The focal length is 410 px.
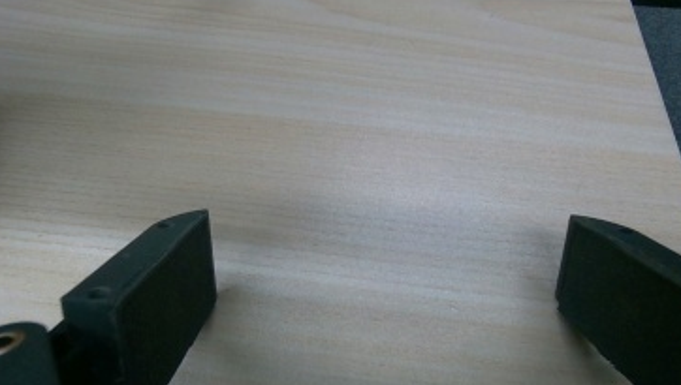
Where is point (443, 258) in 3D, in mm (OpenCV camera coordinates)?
(36, 23, 143)

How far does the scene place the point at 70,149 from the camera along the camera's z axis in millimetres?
168

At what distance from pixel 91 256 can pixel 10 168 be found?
57mm

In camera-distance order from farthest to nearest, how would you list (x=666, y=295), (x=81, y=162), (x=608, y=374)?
(x=81, y=162) → (x=608, y=374) → (x=666, y=295)

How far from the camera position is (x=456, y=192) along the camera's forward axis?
0.156 m

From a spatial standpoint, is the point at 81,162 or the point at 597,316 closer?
the point at 597,316

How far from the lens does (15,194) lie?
0.157m

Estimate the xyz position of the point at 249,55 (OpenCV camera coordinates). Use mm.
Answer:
(-43, -65, 195)

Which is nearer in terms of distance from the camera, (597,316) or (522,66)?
(597,316)

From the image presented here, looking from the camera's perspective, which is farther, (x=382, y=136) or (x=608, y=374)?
(x=382, y=136)

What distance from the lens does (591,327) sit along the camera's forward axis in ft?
0.304

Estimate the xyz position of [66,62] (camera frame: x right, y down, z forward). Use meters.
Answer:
(-0.128, -0.061, 0.194)

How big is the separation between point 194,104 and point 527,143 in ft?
0.468

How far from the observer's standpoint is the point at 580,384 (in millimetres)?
122

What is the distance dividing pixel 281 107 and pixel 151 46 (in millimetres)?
76

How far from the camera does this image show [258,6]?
0.701ft

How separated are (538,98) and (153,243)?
16.8cm

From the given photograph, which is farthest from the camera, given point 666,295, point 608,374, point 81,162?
point 81,162

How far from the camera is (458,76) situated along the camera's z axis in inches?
7.39

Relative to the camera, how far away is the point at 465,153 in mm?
166

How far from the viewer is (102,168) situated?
0.164 m

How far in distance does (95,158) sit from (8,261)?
48mm
